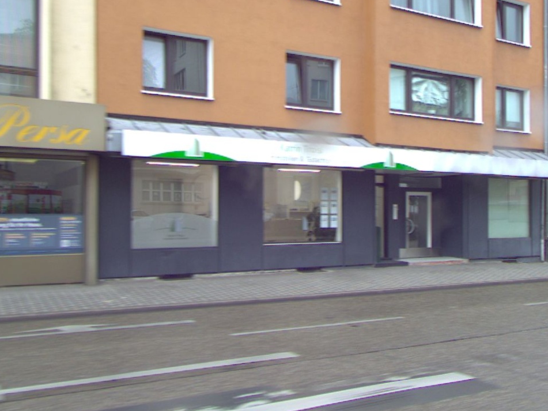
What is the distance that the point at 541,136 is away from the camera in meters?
19.0

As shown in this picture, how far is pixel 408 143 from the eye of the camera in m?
15.7

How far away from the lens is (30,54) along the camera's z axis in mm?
11818

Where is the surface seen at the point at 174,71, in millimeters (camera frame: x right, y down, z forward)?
(-2302, -2977, 13144)

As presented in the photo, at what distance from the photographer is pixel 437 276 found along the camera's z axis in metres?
14.0

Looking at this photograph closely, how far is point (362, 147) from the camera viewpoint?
14.4 m

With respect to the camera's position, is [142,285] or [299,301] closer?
[299,301]

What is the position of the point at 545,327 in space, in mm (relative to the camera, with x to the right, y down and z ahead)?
(3681, 1582, 7637)

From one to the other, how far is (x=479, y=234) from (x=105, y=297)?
1219cm

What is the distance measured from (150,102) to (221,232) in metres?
3.31

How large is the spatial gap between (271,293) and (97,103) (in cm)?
504

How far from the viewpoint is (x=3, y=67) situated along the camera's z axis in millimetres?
11524

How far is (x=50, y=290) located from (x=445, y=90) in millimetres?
11984

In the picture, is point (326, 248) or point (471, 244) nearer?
point (326, 248)

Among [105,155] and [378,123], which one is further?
[378,123]

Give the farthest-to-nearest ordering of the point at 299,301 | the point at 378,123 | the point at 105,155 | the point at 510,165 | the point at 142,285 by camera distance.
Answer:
the point at 510,165 > the point at 378,123 > the point at 105,155 > the point at 142,285 > the point at 299,301

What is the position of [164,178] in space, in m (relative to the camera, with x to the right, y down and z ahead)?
(-3.50, -0.82, 18.19)

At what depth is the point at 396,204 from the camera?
57.8ft

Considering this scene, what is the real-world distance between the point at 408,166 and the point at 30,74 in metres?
10.5

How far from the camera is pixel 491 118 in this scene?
710 inches

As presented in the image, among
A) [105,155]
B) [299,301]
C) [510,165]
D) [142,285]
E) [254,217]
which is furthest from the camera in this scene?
[510,165]

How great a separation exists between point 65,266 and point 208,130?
13.3 ft

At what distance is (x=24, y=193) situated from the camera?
1672 cm
